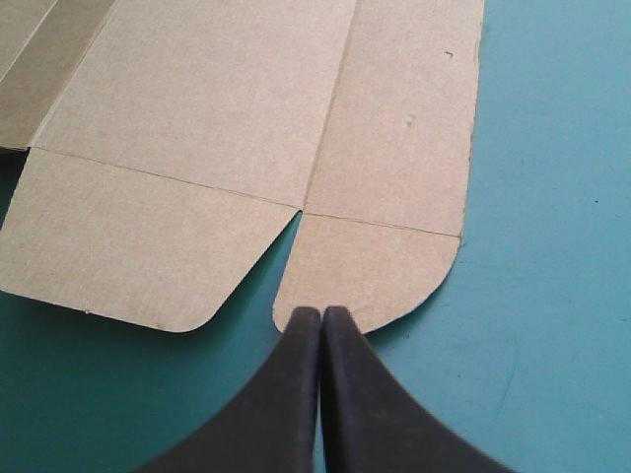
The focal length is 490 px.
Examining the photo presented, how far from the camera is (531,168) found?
0.274m

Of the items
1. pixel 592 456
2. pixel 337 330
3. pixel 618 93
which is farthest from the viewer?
pixel 618 93

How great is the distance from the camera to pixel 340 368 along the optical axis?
3.49 inches

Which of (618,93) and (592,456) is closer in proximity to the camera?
(592,456)

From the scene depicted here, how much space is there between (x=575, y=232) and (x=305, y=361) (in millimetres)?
213

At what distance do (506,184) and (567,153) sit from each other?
0.041 metres

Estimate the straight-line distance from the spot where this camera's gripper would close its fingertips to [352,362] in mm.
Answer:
32

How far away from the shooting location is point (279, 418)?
2.84 inches

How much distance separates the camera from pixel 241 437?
67 millimetres

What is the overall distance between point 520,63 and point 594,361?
7.27 inches

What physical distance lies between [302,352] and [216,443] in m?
0.031

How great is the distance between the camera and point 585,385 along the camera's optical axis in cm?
22.1

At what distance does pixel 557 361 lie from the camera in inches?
8.96

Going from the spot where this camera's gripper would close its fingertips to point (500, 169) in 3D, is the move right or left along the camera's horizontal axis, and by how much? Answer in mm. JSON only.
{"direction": "right", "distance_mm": 103}

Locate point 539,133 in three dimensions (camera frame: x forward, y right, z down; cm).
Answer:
(28.5, 13.1, -4.6)

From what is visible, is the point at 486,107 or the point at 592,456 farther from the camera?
the point at 486,107

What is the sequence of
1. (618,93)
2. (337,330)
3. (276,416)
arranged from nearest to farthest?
(276,416) → (337,330) → (618,93)

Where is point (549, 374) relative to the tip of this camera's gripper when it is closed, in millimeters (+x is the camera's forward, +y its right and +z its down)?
(103, 106, 42)

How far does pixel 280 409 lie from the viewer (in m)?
0.075

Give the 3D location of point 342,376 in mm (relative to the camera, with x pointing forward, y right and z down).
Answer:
(86, 5, 29)

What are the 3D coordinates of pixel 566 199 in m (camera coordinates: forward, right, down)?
(0.263, 0.135, -0.008)

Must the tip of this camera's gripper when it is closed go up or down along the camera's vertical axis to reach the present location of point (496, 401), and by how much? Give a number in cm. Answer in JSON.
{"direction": "down", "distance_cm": 5.4}

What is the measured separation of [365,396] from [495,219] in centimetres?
20.3

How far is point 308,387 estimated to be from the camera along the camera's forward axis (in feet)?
0.273

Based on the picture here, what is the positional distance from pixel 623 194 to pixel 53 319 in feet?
0.985

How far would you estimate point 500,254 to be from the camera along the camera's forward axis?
25.2 cm

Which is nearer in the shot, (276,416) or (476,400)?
(276,416)
